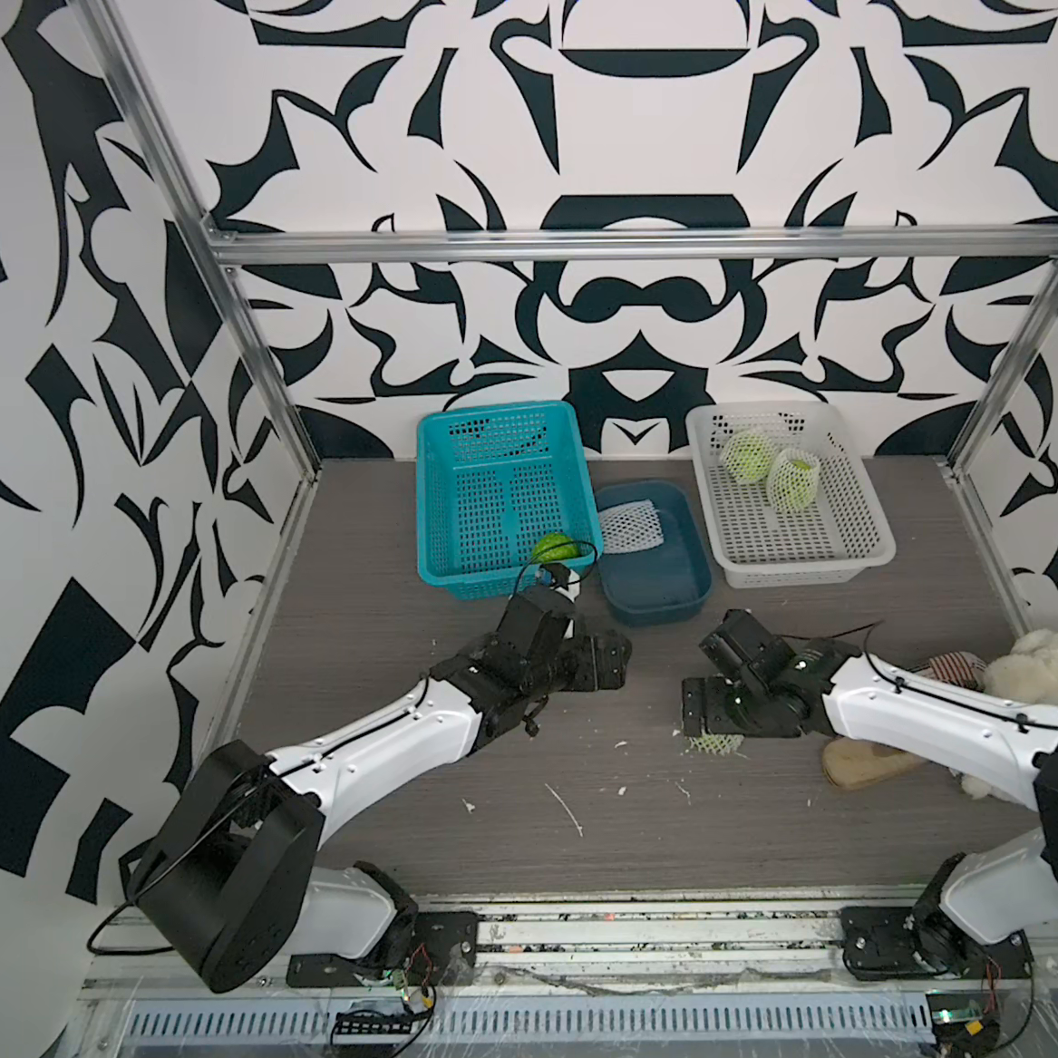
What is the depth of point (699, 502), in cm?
104.1
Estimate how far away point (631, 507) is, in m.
1.100
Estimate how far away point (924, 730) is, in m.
0.531
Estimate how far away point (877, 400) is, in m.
1.191
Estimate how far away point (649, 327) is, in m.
1.073
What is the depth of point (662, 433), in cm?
123.0
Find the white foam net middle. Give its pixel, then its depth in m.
(791, 480), 1.102 m
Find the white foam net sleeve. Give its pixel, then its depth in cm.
(746, 453), 113.7 cm
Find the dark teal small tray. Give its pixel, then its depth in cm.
(656, 558), 110.6 cm
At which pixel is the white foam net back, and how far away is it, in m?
(634, 525), 1.084 m
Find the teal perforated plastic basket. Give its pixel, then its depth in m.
(494, 480), 1.195 m
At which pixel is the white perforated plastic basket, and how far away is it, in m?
(790, 496), 1.116 m
